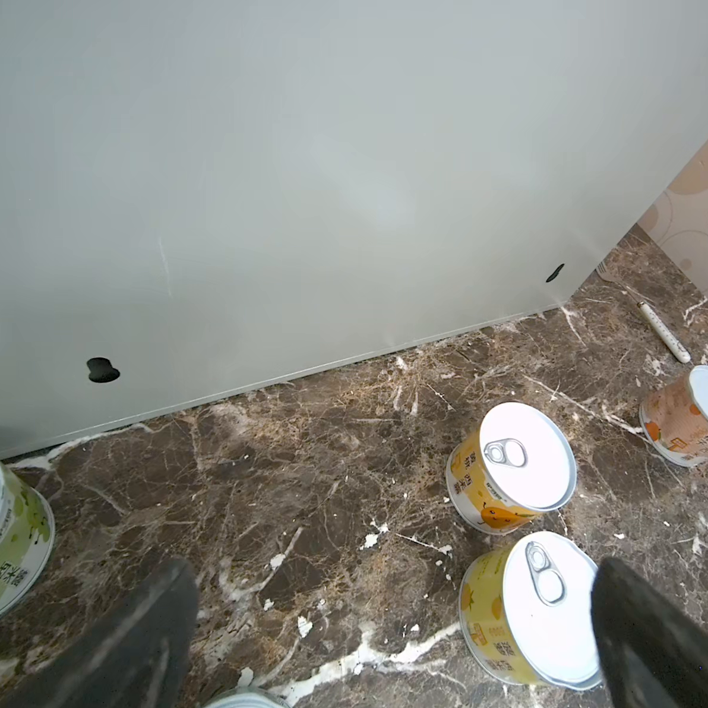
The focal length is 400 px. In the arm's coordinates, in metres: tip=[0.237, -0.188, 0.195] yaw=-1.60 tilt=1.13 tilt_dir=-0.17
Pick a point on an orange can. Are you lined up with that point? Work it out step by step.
Orange can: pixel (699, 413)
Spot straight below the gripper: (296, 643)
Offset right in the image ≈ 0.332 m
Offset up in the image ≈ 0.162 m
Image right, in the arm's axes = (cos(yaw), sin(yaw)) = (cos(-1.60), sin(-1.60)) = (-0.029, -1.000)
Image up, in the arm's axes = (-sin(yaw), cos(yaw)) = (1.000, -0.029)
Move = offset right * image right + offset up * image up = 0.332 * (-0.029, -1.000) + 0.162 * (1.000, -0.029) = (0.152, -0.337) m
New position = tip + move = (0.237, -0.188) + (0.152, -0.337) = (0.389, -0.525) m
Length of the move = sqrt(0.152^2 + (-0.337)^2) = 0.370 m
Lined up (within 0.02 m)? 0.370 >= 0.02, so no
